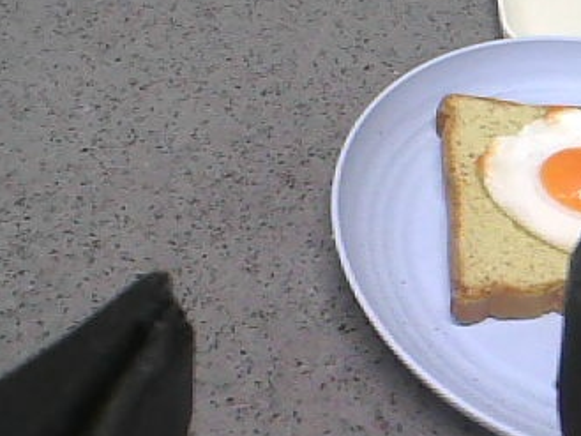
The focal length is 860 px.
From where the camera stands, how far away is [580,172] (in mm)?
349

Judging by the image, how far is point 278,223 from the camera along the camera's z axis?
0.384 meters

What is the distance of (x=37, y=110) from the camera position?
43.2cm

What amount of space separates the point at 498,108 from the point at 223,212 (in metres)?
0.135

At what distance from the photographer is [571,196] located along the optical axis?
342mm

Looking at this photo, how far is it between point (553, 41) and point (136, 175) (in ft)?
0.690

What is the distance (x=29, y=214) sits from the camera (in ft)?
1.280

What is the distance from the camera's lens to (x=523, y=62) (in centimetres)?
41.6

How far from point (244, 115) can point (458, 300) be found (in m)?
0.156

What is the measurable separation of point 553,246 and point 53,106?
0.811 ft

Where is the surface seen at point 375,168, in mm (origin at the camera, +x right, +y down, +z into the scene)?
(37, -22, 380)

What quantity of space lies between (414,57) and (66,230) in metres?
0.198

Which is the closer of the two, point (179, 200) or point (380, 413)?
point (380, 413)

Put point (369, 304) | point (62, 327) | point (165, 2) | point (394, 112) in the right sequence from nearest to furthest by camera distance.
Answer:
point (369, 304) → point (62, 327) → point (394, 112) → point (165, 2)

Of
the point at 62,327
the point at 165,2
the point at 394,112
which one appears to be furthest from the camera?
the point at 165,2

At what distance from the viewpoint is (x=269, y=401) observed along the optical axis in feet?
1.077

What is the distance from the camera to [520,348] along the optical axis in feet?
1.095

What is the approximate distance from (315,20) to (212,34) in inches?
2.24

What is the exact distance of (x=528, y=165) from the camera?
0.358 metres

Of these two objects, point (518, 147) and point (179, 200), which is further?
point (179, 200)

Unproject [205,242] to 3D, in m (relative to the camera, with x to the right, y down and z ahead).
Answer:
(-0.035, 0.010, 0.377)

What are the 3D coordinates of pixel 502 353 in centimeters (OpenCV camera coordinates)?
(8.1, 5.2, 33.2)

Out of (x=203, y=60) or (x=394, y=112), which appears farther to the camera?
(x=203, y=60)
